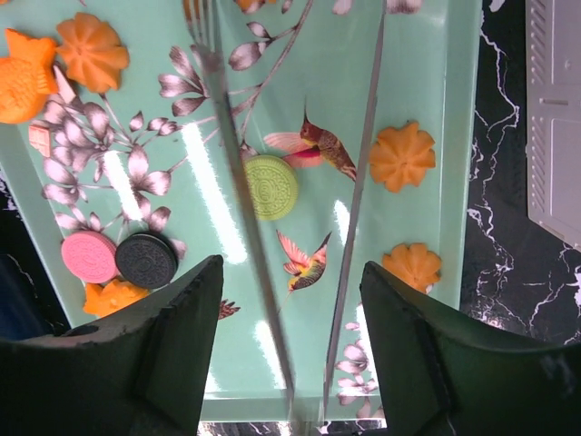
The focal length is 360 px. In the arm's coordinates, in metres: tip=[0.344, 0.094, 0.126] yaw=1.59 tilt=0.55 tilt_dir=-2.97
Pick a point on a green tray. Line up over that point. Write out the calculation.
Green tray: pixel (315, 67)
Going straight down, the gripper lands at: (305, 201)
Gap right in the image ≈ 0.007 m
Gap up in the image ≈ 0.085 m
Image right, in the arm's axes = (cos(yaw), sin(yaw)) = (cos(1.59), sin(1.59)) = (-0.019, 1.000)
Image up, in the arm's axes = (-sin(yaw), cos(yaw)) = (-1.000, -0.019)
Move = gap right × image right + gap up × image up = 0.007 × (-0.019, 1.000) + 0.085 × (-1.000, -0.019) = (-0.085, 0.005) m
Target = tip + move = (0.344, 0.094) + (-0.085, 0.005) = (0.259, 0.099) m
Distance to move = √((-0.085)² + 0.005²) = 0.085 m
Lined up before the move (within 0.02 m)? 0.085 ≥ 0.02, so no
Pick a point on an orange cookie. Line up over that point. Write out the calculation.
Orange cookie: pixel (402, 154)
Going straight down, the gripper lands at: (305, 201)
Gap right in the image ≈ 0.061 m
Gap up in the image ≈ 0.034 m
Image right, in the arm's axes = (cos(yaw), sin(yaw)) = (cos(1.59), sin(1.59)) = (-0.019, 1.000)
Image up, in the arm's axes = (-sin(yaw), cos(yaw)) = (-1.000, -0.019)
Move = gap right × image right + gap up × image up = 0.061 × (-0.019, 1.000) + 0.034 × (-1.000, -0.019) = (-0.035, 0.060) m
Target = tip + move = (0.344, 0.094) + (-0.035, 0.060) = (0.309, 0.154) m
Distance to move = √((-0.035)² + 0.060²) = 0.069 m
Lined up before the move (within 0.02 m)? 0.069 ≥ 0.02, so no
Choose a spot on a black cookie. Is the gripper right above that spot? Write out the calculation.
Black cookie: pixel (146, 259)
Going straight down, the gripper lands at: (305, 201)
Gap right in the image ≈ -0.116 m
Gap up in the image ≈ -0.043 m
Image right, in the arm's axes = (cos(yaw), sin(yaw)) = (cos(1.59), sin(1.59)) = (-0.019, 1.000)
Image up, in the arm's axes = (-sin(yaw), cos(yaw)) = (-1.000, -0.019)
Move = gap right × image right + gap up × image up = -0.116 × (-0.019, 1.000) + (-0.043) × (-1.000, -0.019) = (0.045, -0.115) m
Target = tip + move = (0.344, 0.094) + (0.045, -0.115) = (0.389, -0.021) m
Distance to move = √(0.045² + (-0.115)²) = 0.123 m
Lined up (within 0.02 m)? 0.123 ≥ 0.02, so no
